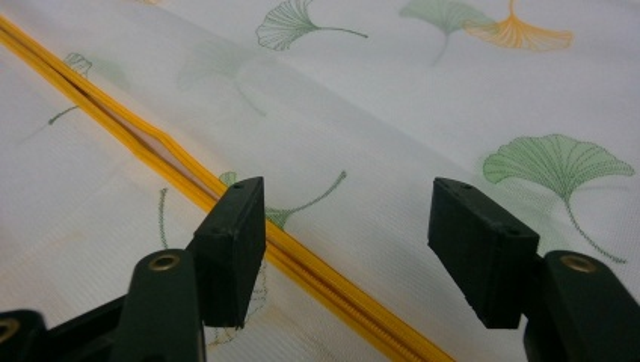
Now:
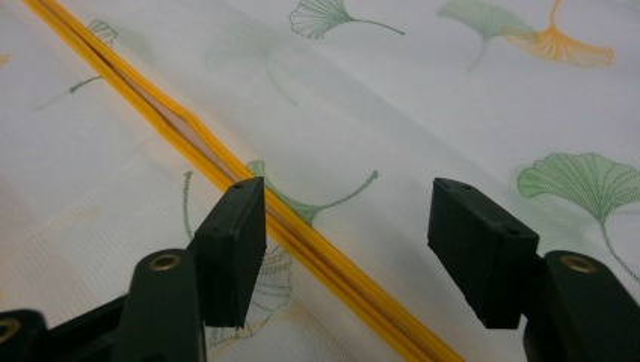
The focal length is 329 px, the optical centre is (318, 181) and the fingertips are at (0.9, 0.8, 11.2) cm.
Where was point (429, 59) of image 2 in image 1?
[393, 59]
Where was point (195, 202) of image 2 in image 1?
[171, 218]
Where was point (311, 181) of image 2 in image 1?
[282, 187]
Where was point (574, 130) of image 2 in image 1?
[537, 113]
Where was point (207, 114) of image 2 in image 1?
[180, 132]
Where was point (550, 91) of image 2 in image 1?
[512, 77]
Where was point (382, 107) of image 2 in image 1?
[349, 109]
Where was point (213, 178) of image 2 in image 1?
[188, 193]
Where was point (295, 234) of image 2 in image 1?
[267, 239]
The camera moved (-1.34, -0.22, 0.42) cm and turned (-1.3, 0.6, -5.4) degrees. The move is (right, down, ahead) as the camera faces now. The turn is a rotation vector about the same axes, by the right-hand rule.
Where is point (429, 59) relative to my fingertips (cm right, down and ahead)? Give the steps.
Same point in image 1: (393, 59)
Lens distortion: small
Corrected for the turn = (393, 59) rotated by (1.3, -0.6, 5.4) degrees = (402, 58)
Shift in x = 402 − 429 = -27 px
Pixels from centre = 402 − 318 = 84 px
Depth = (focal length × move right − pixels from centre × move ahead) / shift = (329 × (-1.34) − 84 × 0.42) / (-27) = (-440.86 − 35.28) / (-27) = -476.14 / (-27) = 17.6 cm
Right of the camera = (x − centre x) × depth / focal length = (429 − 318) × 17.6 / 329 = 5.9 cm
Down from the camera = (y − centre y) × depth / focal length = (59 − 181) × 17.6 / 329 = -6.5 cm
Offset = (right, down, depth) − fingertips = (5.9, -6.5, 17.6) − (0.9, 0.8, 11.2) = (5.0, -7.3, 6.4) cm
Would closing now pinch that exact spot? no
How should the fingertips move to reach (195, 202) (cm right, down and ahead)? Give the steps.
Same point in image 1: (171, 218)
Lens distortion: small
Corrected for the turn = (171, 218) rotated by (1.3, -0.6, 5.4) degrees = (165, 196)
Shift in x = 165 − 195 = -30 px
Pixels from centre = 165 − 318 = -153 px
Depth = (focal length × move right − pixels from centre × move ahead) / shift = (329 × (-1.34) − (-153) × 0.42) / (-30) = (-440.86 − (-64.26)) / (-30) = -376.6 / (-30) = 12.6 cm
Right of the camera = (x − centre x) × depth / focal length = (195 − 318) × 12.6 / 329 = -4.7 cm
Down from the camera = (y − centre y) × depth / focal length = (202 − 181) × 12.6 / 329 = 0.8 cm
Offset = (right, down, depth) − fingertips = (-4.7, 0.8, 12.6) − (0.9, 0.8, 11.2) = (-5.6, 0.0, 1.4) cm
Would closing now pinch that exact spot? no
